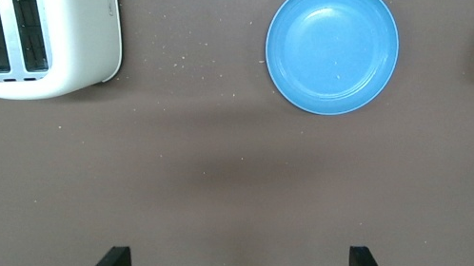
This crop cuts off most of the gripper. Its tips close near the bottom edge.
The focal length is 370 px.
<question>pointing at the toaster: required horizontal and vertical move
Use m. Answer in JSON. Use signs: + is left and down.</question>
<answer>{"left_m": 0.255, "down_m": -0.130}</answer>
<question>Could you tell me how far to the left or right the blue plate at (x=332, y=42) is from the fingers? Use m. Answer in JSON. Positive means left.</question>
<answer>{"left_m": -0.112}</answer>
